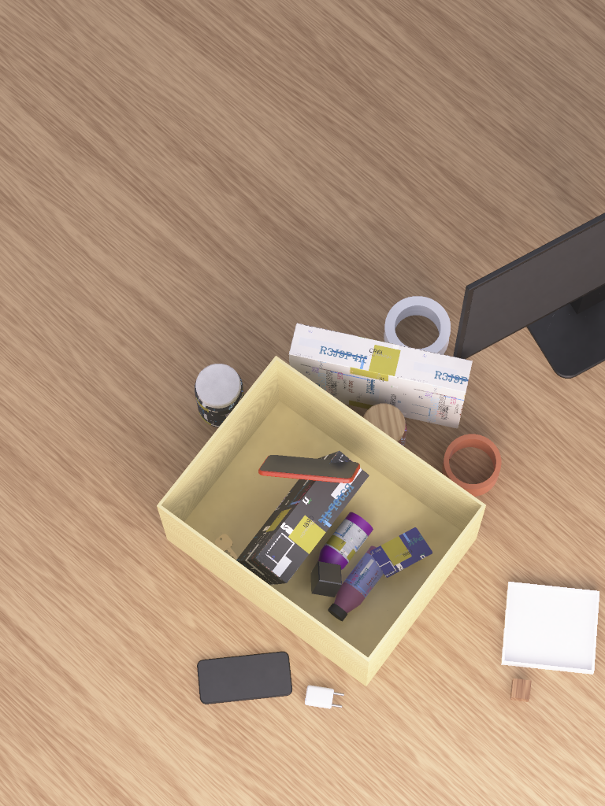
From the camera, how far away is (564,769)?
10.670ft

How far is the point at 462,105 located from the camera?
3.59 m

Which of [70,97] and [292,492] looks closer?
[292,492]

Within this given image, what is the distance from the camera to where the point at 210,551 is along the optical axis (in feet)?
10.45

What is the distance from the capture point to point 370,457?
10.994 feet

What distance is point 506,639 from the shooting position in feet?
10.86

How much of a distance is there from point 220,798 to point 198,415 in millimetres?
626

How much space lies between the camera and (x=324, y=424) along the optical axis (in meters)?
3.37

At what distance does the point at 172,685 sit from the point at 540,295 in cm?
84.6

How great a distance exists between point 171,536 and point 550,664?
2.085ft

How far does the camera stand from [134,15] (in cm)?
364.9

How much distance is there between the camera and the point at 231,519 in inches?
132.84

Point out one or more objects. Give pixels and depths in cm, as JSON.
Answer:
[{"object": "card", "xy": [401, 552], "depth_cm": 330.8}, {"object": "phone", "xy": [309, 469], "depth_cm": 319.3}]

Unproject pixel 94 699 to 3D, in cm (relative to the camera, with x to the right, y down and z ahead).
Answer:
(-33.0, 47.0, 329.3)

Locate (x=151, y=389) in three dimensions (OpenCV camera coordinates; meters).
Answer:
(-0.250, -0.023, 3.444)

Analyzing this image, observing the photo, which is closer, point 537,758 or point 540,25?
point 537,758

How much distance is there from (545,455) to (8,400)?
2.920 ft
